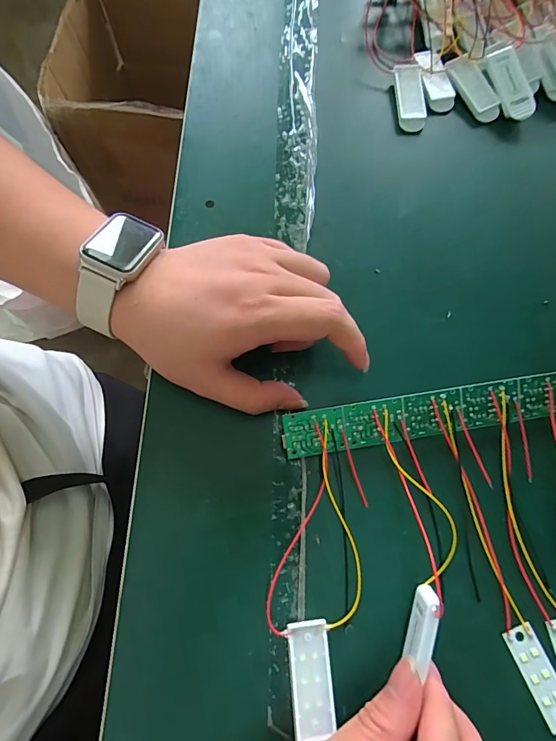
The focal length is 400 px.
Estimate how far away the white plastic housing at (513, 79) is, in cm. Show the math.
Opposite edges: (493, 47), (523, 120)
True size ≈ 6.0 cm
Size in pixels = √((523 - 493)² + (120 - 47)²) = 79 px
Depth = focal length × true size / size in pixels = 400 × 6.0 / 79 = 30.4 cm
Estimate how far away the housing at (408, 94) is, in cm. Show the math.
Opposite edges: (406, 64), (414, 133)
True size ≈ 5.5 cm
Size in pixels = √((414 - 406)² + (133 - 64)²) = 69 px
Depth = focal length × true size / size in pixels = 400 × 5.5 / 69 = 31.9 cm
